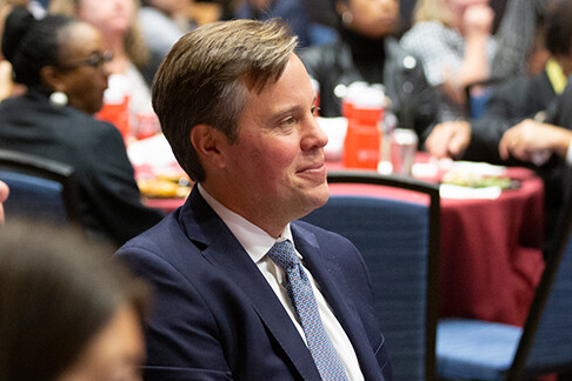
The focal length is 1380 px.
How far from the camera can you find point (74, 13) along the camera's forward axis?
6021 millimetres

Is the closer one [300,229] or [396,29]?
[300,229]

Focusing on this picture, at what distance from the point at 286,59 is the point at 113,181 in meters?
1.53

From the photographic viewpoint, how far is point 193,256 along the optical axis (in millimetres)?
2125

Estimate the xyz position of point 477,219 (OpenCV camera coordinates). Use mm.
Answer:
(549, 83, 3962)

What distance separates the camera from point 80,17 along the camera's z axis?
19.1 feet

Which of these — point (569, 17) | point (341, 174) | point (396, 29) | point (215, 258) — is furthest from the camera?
point (396, 29)

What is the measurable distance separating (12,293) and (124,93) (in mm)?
4120

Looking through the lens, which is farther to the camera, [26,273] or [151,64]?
[151,64]

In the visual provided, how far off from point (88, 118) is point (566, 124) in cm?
186

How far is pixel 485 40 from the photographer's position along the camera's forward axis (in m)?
7.27

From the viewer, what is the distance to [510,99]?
5.29 metres

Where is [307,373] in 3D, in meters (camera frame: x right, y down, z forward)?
(0.03, 0.28, 2.10)

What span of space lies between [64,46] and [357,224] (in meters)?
1.27

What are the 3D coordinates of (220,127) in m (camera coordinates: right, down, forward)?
(-0.11, -0.10, 2.24)

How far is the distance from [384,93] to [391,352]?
246 cm

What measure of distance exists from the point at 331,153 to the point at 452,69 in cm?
268

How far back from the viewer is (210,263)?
2.13 m

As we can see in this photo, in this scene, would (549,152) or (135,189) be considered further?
(549,152)

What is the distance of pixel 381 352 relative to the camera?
2.32 m

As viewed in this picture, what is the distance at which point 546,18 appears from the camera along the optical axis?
5605mm

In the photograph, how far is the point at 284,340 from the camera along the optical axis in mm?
2106

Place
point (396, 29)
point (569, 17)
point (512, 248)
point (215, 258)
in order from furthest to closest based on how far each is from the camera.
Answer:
point (396, 29)
point (569, 17)
point (512, 248)
point (215, 258)
